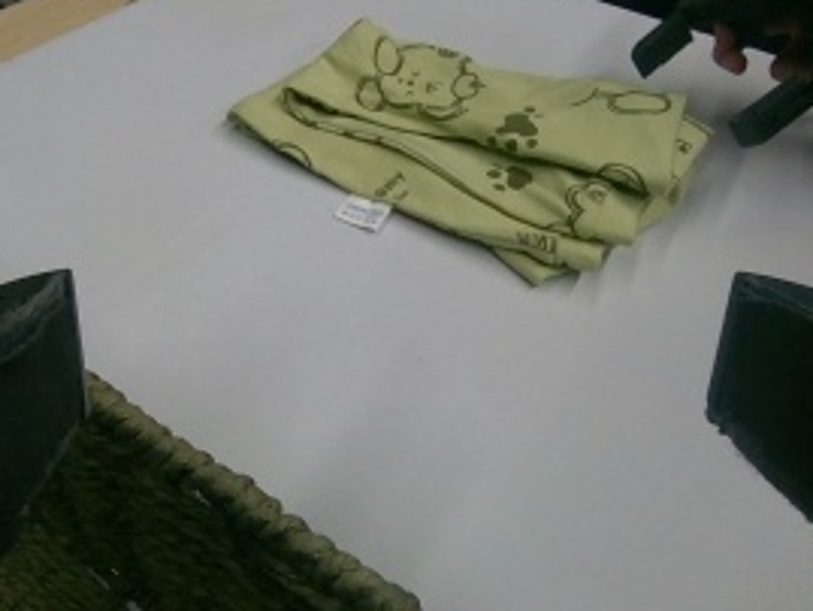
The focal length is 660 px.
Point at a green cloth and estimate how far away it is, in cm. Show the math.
Location: (539, 164)
Endpoints: (243, 101), (672, 205)
Apparent span = √((672 − 243)² + (205 − 101)²) = 441 px
Physical span ≈ 25.5 cm
Depth = focal length × physical span ÷ apparent span = 660 × 25.5 ÷ 441 = 38.2 cm
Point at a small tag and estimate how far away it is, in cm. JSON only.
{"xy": [364, 213], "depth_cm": 35.3}
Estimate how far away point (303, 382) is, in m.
0.279
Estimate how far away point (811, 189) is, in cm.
41.8
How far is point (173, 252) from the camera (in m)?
0.324
